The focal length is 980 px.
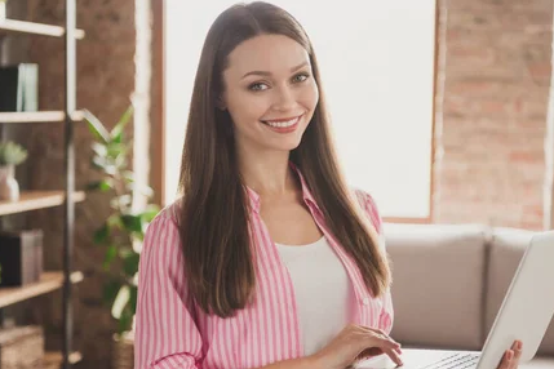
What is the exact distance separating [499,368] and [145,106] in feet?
13.0

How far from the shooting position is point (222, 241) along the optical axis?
4.87ft

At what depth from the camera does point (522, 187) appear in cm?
472

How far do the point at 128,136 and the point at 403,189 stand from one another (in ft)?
4.77

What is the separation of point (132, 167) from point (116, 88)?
415 mm

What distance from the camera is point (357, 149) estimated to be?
16.9 feet

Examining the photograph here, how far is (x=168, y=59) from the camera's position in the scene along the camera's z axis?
534cm

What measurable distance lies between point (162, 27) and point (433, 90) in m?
1.49

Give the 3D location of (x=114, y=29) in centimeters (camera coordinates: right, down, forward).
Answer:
(-84, -80, 511)

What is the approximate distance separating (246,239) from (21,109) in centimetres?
309

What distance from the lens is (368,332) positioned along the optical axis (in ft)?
4.62

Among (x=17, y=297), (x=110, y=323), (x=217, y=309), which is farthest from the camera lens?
(x=110, y=323)

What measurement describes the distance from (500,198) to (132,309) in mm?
1870

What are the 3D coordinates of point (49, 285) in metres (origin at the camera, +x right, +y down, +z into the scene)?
(-1.04, 0.46, 4.54)

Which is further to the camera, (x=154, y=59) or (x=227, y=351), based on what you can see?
(x=154, y=59)

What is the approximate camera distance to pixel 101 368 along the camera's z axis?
5217 mm

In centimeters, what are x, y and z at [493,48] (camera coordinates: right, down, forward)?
(106, -66, 474)

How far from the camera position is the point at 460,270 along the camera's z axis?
435cm

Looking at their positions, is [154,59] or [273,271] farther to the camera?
[154,59]

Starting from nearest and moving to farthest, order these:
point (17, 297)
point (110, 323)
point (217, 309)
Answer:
1. point (217, 309)
2. point (17, 297)
3. point (110, 323)

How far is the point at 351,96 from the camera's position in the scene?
5125mm

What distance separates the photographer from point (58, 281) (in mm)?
4625
